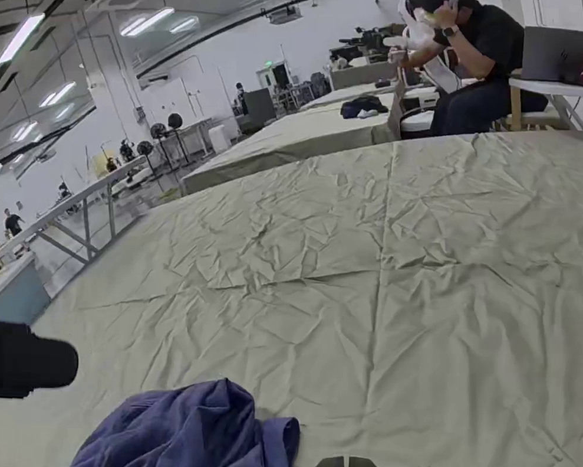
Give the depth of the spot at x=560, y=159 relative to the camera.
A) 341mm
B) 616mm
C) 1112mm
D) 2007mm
B)
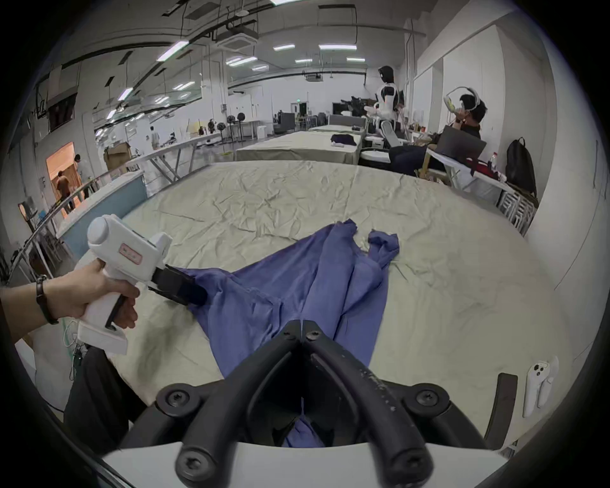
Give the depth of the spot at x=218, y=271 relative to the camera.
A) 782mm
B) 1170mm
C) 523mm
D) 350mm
D)
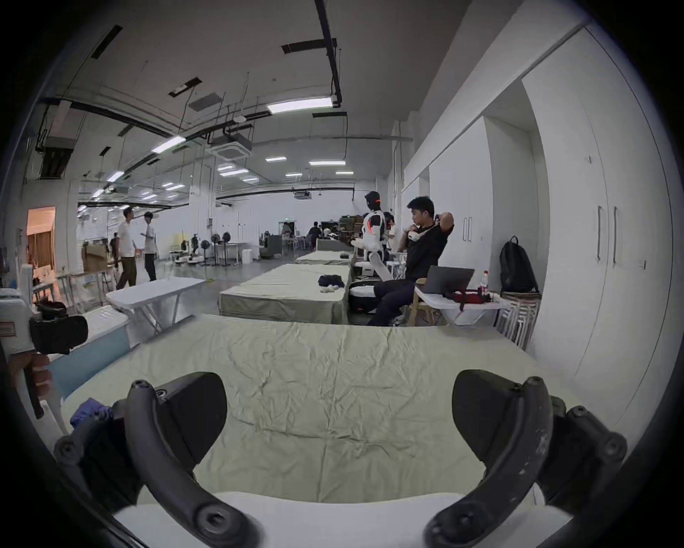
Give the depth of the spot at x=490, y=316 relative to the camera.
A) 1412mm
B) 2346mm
A)
